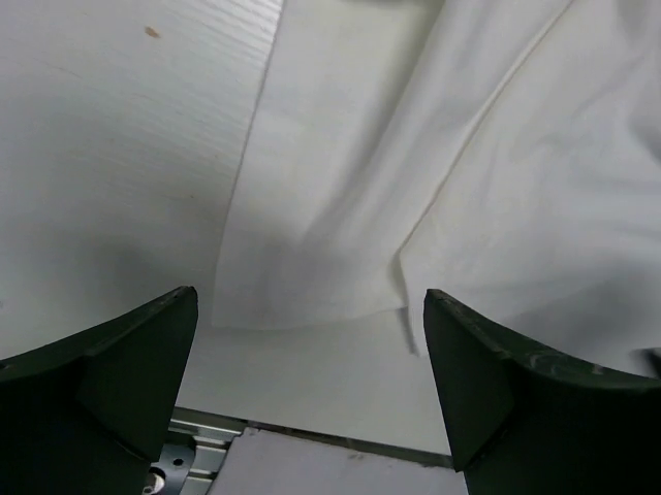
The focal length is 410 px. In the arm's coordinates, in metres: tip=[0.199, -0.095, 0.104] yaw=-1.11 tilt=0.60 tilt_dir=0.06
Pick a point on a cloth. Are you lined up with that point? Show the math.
Cloth: pixel (506, 191)
Going straight down, the gripper lands at: (274, 230)
Error right in the picture ≈ 0.143 m
Error up in the picture ≈ 0.017 m
Picture right, in the arm's axes = (cos(yaw), sin(yaw)) = (cos(-1.11), sin(-1.11)) = (0.445, -0.896)
Picture up, in the arm's axes = (-sin(yaw), cos(yaw)) = (0.896, 0.445)
Move = error right × picture right + error up × picture up = 0.143 × (0.445, -0.896) + 0.017 × (0.896, 0.445) = (0.079, -0.121) m
Target = tip + move = (0.199, -0.095) + (0.079, -0.121) = (0.278, -0.216) m
Distance to move = √(0.079² + (-0.121)²) = 0.145 m
Lined up (within 0.02 m)? 0.145 ≥ 0.02, so no
